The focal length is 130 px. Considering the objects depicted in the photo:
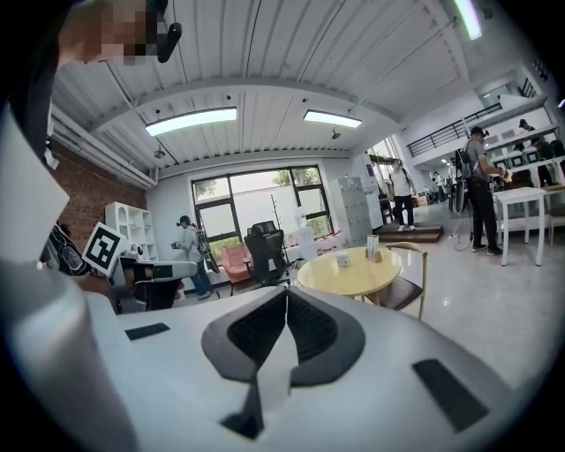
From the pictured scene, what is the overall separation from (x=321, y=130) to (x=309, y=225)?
2494 millimetres

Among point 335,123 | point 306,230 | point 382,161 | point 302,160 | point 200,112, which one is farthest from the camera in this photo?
point 382,161

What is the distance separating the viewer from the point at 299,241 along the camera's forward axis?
301.2 centimetres

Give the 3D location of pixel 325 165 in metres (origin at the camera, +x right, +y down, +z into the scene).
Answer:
(1.154, -1.672, 3.719)

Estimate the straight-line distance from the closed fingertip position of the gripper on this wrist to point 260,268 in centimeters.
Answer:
176.3

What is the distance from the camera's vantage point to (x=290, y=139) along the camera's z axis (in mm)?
2826

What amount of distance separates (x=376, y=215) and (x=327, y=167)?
6.807ft

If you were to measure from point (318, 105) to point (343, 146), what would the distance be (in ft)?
6.952

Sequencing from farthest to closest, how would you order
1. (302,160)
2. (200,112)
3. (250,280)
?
(302,160), (250,280), (200,112)

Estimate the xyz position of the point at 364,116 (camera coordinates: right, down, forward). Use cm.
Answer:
(169.2, -228.5, 221.2)

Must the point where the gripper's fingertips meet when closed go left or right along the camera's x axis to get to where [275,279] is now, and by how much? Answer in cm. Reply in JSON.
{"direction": "left", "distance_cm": 14.9}

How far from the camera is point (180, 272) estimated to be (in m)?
0.175

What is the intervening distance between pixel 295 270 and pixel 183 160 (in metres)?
3.520

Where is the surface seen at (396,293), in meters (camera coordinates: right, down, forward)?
(0.750, 0.491, 0.685)

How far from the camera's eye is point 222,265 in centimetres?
225.0

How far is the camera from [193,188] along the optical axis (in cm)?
291.6

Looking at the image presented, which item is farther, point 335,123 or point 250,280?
point 250,280

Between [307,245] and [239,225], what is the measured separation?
1708mm

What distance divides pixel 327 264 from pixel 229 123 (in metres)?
2.558

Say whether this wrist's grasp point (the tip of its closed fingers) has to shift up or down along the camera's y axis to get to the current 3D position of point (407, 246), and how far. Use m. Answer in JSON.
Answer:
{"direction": "down", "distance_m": 0.131}

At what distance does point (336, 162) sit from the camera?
12.629 feet

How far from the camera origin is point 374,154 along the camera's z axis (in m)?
4.468

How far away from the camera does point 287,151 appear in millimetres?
3287

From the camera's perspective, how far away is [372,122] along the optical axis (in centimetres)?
239.2

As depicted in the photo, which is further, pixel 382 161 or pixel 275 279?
pixel 382 161

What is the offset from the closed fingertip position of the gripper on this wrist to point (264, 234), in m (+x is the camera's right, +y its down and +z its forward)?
(-0.273, 0.110, 1.552)

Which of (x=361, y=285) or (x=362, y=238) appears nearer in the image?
(x=361, y=285)
